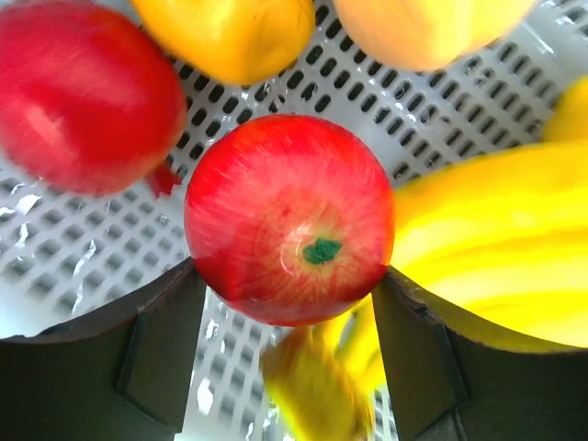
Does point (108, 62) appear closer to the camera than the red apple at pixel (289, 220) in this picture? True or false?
false
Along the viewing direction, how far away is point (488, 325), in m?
Estimated at 0.082 m.
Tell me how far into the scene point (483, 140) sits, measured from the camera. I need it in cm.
Around 19.2 cm.
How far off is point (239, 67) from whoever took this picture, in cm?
It's 14.4 cm away.
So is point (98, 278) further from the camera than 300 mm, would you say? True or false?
false
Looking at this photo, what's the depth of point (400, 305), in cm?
About 10.2 cm.
